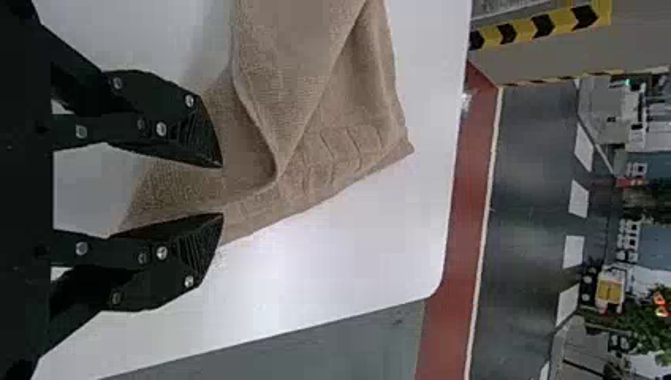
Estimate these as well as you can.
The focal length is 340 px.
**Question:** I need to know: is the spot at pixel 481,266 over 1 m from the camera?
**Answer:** yes

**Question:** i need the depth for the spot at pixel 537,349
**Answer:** 4.50 m

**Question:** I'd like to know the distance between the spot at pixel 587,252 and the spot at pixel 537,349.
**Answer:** 3.84 m

